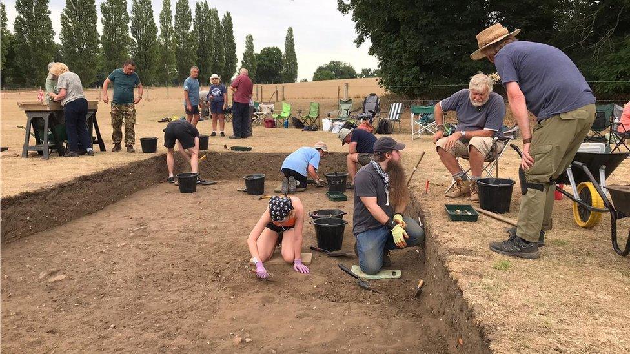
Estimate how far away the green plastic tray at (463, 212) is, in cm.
468.0
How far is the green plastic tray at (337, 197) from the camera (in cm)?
716.8
